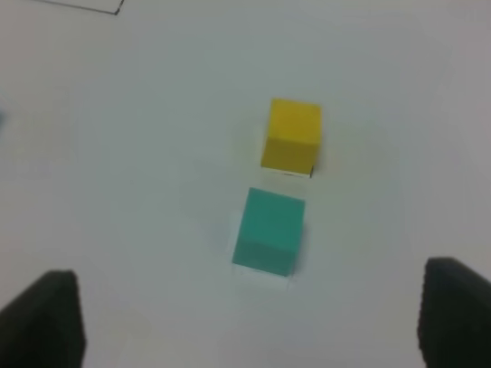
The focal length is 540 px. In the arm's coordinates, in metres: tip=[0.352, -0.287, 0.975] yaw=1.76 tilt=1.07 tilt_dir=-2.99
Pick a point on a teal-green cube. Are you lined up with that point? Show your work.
Teal-green cube: pixel (269, 231)
Going straight down, the gripper lands: below the picture
Error right in the picture ≈ 0.037 m
Error up in the picture ≈ 0.133 m
Picture right, in the arm's axes = (cos(yaw), sin(yaw)) = (cos(1.76), sin(1.76)) = (-0.188, 0.982)
Picture up, in the arm's axes = (-sin(yaw), cos(yaw)) = (-0.982, -0.188)
Move = error right · picture right + error up · picture up = 0.037 · (-0.188, 0.982) + 0.133 · (-0.982, -0.188) = (-0.138, 0.011) m
New position = tip + move = (0.352, -0.287) + (-0.138, 0.011) = (0.214, -0.276) m
Length of the move = √((-0.138)² + 0.011²) = 0.138 m
Lined up (within 0.02 m)? 0.138 ≥ 0.02, so no
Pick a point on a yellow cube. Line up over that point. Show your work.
Yellow cube: pixel (294, 135)
Going straight down, the gripper lands: below the picture
Error right in the picture ≈ 0.061 m
Error up in the picture ≈ 0.215 m
Picture right, in the arm's axes = (cos(yaw), sin(yaw)) = (cos(1.76), sin(1.76)) = (-0.188, 0.982)
Picture up, in the arm's axes = (-sin(yaw), cos(yaw)) = (-0.982, -0.188)
Move = error right · picture right + error up · picture up = 0.061 · (-0.188, 0.982) + 0.215 · (-0.982, -0.188) = (-0.223, 0.019) m
New position = tip + move = (0.352, -0.287) + (-0.223, 0.019) = (0.129, -0.268) m
Length of the move = √((-0.223)² + 0.019²) = 0.224 m
Lined up to begin with (within 0.02 m)? 0.224 ≥ 0.02, so no
